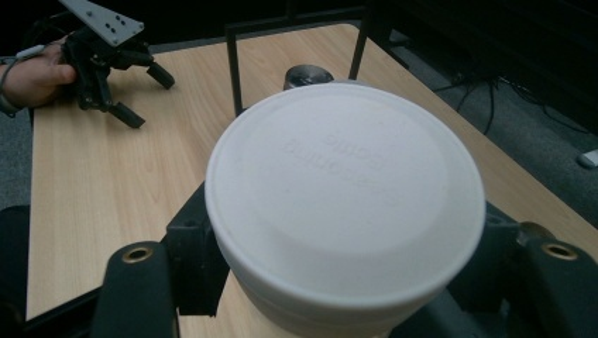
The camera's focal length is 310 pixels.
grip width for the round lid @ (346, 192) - 2 inches
